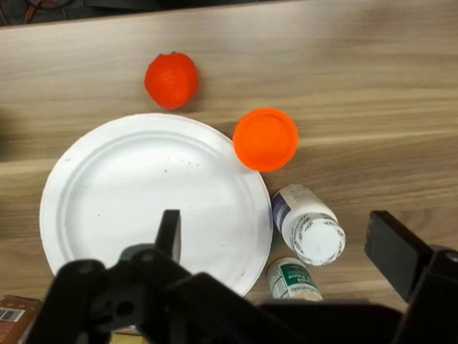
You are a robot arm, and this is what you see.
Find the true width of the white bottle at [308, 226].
4.4 cm

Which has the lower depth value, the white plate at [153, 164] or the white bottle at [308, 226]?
the white bottle

